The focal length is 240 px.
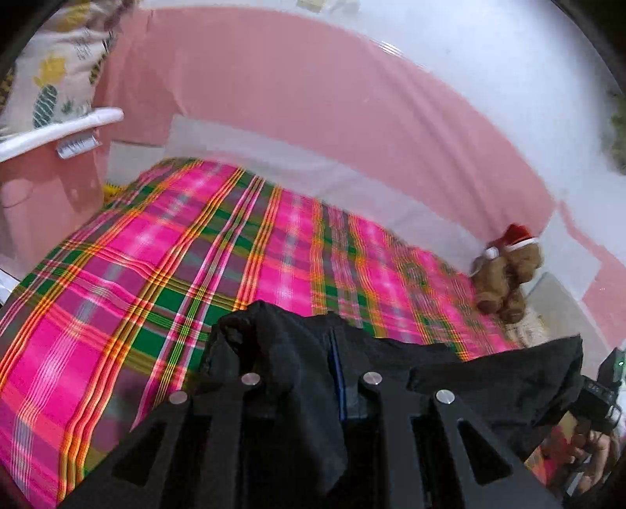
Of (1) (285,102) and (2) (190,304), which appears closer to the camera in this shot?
(2) (190,304)

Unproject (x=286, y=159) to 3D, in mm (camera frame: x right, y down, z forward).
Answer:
(-73, -359, 734)

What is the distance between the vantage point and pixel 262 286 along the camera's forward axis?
1.349ft

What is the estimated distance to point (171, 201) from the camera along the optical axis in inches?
17.91

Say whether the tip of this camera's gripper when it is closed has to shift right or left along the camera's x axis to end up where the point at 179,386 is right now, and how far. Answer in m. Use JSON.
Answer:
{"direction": "left", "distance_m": 0.142}

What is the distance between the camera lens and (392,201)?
2.658 ft

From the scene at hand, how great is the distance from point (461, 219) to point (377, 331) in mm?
704

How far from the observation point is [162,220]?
40.1 cm

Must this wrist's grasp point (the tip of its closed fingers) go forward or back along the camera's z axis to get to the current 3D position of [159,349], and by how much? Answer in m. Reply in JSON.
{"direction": "forward", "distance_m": 0.103}

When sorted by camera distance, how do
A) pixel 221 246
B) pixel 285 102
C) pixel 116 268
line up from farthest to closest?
pixel 285 102 > pixel 221 246 > pixel 116 268

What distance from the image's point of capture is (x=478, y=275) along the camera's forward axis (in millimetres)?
916

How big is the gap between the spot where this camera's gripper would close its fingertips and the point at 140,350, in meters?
0.22

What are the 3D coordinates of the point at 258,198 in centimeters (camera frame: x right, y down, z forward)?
(-13.7, -19.1, 63.0)

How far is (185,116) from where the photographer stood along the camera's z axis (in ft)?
2.05

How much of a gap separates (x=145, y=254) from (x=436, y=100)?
0.92 m

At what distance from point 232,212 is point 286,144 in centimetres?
34.2

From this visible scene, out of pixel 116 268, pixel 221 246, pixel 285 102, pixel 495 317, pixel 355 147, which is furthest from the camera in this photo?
pixel 495 317

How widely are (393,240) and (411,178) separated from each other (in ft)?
0.79

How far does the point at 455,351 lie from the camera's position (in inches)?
19.51

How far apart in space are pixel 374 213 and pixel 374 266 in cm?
28.6

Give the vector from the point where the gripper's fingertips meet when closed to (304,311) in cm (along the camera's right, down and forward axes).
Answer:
(-0.7, 3.9, 27.9)

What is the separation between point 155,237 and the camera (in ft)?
1.19

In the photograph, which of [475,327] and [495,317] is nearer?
[475,327]

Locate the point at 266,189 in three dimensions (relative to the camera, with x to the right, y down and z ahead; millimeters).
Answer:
(-130, -244, 704)

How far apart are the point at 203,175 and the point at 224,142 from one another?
18.6cm

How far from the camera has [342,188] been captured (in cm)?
79.1

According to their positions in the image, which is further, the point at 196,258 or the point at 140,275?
the point at 196,258
